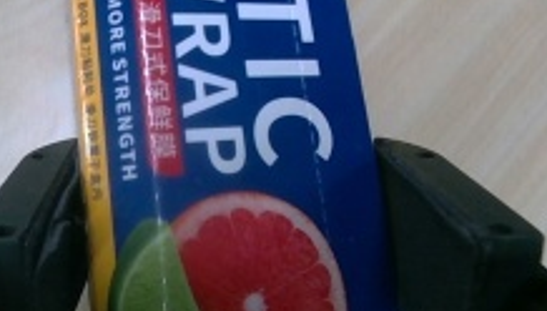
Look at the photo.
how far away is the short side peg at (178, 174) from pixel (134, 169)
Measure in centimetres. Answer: I can't spot any short side peg.
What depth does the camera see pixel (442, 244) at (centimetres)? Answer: Roughly 8.1 cm.
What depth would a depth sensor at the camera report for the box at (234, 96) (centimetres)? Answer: About 8.7 cm from the camera.
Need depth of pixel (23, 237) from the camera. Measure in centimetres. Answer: Estimated at 6.6 cm.
